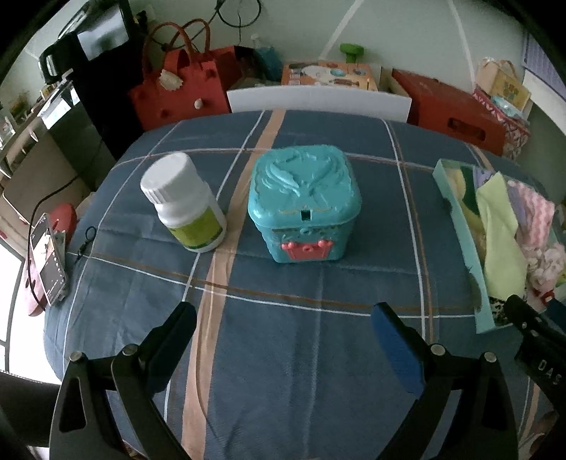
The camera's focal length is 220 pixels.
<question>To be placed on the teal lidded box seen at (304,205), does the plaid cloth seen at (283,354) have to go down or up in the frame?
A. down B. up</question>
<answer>B</answer>
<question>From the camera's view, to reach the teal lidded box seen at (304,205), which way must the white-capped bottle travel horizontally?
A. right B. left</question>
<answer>A</answer>
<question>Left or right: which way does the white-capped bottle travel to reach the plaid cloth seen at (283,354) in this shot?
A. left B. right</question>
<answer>B</answer>
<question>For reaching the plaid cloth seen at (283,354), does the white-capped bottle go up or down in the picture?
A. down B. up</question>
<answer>A</answer>
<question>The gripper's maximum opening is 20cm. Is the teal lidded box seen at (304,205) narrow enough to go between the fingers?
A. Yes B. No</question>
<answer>A</answer>
